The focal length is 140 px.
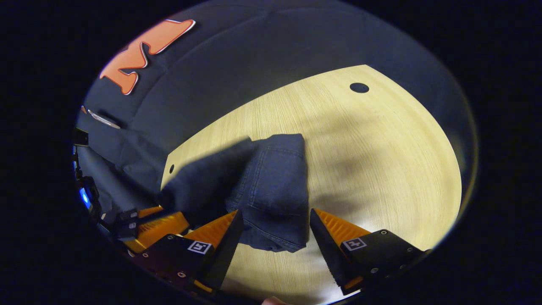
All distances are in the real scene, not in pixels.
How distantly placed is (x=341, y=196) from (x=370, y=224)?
0.269ft

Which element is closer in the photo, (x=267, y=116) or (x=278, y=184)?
(x=278, y=184)

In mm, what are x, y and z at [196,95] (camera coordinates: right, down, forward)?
(-237, -214, 337)

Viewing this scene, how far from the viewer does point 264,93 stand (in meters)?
0.40

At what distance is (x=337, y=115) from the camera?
255mm

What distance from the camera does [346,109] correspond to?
0.825ft

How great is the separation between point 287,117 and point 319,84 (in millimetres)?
168

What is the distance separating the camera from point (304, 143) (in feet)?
0.86

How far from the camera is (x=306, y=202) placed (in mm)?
220

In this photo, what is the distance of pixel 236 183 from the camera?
10.37 inches

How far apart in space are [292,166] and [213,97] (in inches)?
13.64

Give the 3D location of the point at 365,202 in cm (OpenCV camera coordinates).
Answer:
(15.8, 8.9, 17.5)

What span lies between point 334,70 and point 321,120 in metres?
0.27

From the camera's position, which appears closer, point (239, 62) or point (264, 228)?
point (264, 228)

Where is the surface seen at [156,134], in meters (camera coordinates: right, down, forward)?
(-0.513, -0.106, 0.433)

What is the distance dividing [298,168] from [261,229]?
0.460 ft

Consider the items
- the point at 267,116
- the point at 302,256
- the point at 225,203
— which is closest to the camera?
the point at 302,256

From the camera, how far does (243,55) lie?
0.847 ft

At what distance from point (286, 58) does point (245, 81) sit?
0.14 m

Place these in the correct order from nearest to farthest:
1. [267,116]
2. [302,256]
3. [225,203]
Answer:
1. [302,256]
2. [225,203]
3. [267,116]

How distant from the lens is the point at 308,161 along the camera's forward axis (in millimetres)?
253

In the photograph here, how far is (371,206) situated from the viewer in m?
0.17

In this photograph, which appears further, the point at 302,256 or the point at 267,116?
the point at 267,116
